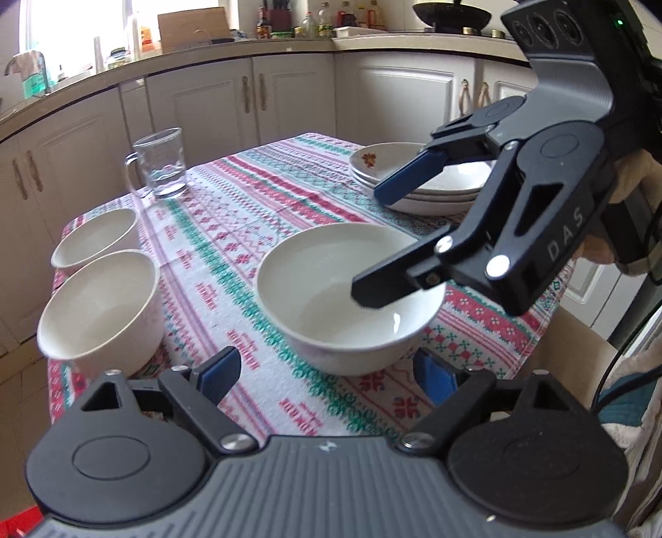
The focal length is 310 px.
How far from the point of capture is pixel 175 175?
0.416 metres

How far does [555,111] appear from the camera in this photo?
10.0 centimetres

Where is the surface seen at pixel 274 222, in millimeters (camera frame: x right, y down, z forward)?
(-60, -64, 340)

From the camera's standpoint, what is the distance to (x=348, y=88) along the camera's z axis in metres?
1.090

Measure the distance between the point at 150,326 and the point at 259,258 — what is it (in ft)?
0.436

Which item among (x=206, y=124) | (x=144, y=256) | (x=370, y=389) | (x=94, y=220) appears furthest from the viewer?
(x=206, y=124)

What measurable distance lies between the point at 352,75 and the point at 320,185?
0.925m

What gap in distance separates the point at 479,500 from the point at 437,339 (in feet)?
0.556

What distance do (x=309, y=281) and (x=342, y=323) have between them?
0.036 meters

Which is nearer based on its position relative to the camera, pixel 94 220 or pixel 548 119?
pixel 548 119

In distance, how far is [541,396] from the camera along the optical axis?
7.5 cm

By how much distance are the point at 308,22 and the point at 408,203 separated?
1.376 meters

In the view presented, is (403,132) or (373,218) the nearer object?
(373,218)

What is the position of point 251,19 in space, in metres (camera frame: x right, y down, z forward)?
(-0.383, -1.301, 1.103)

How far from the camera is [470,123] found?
16.0 cm

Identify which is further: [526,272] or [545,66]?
[545,66]

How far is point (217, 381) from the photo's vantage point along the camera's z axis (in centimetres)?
11.4

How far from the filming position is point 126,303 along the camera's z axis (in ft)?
0.712

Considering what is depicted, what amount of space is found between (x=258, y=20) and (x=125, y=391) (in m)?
1.721

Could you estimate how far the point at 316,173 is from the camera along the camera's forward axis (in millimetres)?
454

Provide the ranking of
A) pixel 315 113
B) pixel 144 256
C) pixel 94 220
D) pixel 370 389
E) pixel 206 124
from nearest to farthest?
pixel 370 389
pixel 144 256
pixel 94 220
pixel 206 124
pixel 315 113

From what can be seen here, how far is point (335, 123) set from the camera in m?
1.246

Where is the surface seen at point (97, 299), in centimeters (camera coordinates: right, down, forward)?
(-19.3, 1.8, 20.4)
